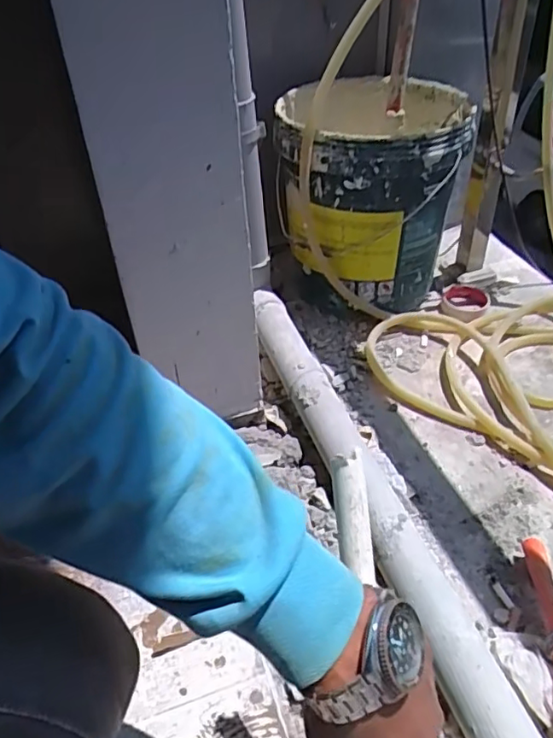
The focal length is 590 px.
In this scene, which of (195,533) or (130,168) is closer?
(195,533)

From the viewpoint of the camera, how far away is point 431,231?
3.040 ft

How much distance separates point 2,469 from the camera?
10.20 inches

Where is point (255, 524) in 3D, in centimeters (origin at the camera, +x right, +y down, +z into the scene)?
(-1.0, 7.6, 28.9)

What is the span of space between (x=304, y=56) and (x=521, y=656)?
3.659ft

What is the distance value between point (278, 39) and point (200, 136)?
2.319 ft

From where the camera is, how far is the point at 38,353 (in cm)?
24.9

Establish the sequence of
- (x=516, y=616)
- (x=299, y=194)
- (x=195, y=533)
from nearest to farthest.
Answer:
(x=195, y=533)
(x=516, y=616)
(x=299, y=194)

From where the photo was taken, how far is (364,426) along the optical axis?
32.93 inches

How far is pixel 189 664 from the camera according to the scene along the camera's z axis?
55.7 cm

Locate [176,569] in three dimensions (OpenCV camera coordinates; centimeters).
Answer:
(-4.8, 9.6, 28.1)

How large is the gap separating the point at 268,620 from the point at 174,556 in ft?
0.178

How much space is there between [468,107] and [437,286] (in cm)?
32.9

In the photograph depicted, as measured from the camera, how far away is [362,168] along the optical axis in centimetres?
82.3

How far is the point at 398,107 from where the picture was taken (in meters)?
0.972

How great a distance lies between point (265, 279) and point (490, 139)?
17.80 inches

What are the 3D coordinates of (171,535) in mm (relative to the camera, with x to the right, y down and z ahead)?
(-49, 78, 275)

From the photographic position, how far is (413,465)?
79.4 centimetres

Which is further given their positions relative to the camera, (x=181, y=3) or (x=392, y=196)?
(x=392, y=196)

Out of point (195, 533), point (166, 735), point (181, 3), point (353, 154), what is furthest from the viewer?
point (353, 154)

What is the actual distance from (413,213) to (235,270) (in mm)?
351

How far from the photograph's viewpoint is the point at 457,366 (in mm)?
930

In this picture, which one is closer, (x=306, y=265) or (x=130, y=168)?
(x=130, y=168)
